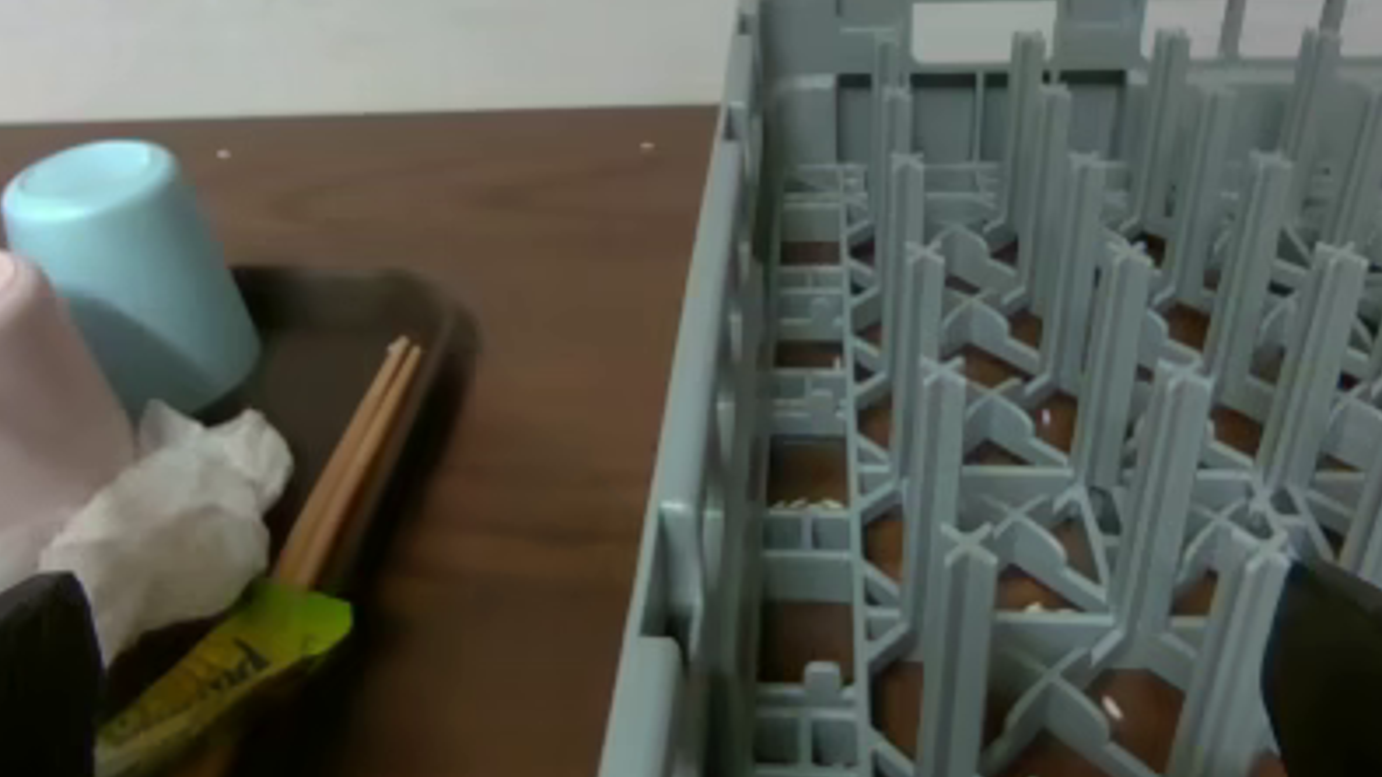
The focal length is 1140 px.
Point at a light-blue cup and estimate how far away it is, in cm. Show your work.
Location: (106, 218)
Edges: (68, 152), (196, 409)
Size in the image = sqrt((196 - 68)^2 + (409 - 152)^2) = 287 px
Actual size ≈ 9.9 cm
Depth = focal length * actual size / size in the image = 1140 * 9.9 / 287 = 39.3 cm
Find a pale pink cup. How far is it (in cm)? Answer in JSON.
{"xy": [5, 432], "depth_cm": 31.6}
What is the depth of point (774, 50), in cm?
47.2
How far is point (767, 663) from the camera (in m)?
0.284
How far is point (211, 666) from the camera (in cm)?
27.7
